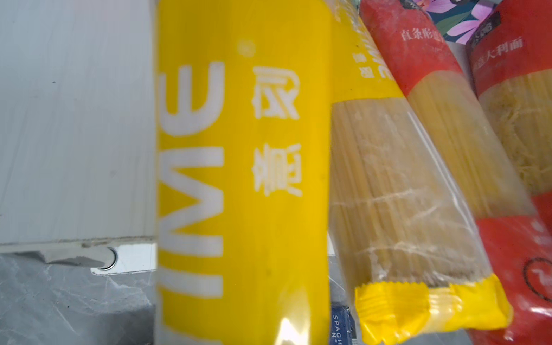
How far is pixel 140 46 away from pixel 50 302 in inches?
16.29

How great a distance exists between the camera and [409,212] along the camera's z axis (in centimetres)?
13.4

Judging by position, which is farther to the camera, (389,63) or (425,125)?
(389,63)

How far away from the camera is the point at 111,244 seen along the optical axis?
10.6 centimetres

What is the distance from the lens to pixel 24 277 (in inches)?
12.58

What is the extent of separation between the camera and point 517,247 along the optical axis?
159 millimetres

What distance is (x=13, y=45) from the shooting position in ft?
0.380

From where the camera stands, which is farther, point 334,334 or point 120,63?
point 334,334

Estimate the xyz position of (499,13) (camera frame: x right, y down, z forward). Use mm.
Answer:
(224, -153, 278)

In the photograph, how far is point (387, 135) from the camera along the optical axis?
0.152m

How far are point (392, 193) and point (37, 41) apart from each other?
0.738 feet

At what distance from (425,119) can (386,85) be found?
0.045 meters

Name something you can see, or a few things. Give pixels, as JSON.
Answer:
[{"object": "yellow spaghetti bag", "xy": [241, 173]}]

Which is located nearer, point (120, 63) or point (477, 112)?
point (120, 63)

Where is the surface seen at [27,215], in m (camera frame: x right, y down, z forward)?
(-0.115, 0.018, 0.093)

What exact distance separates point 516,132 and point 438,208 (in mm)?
166

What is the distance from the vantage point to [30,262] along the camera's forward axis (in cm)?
32.9

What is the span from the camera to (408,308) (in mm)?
119
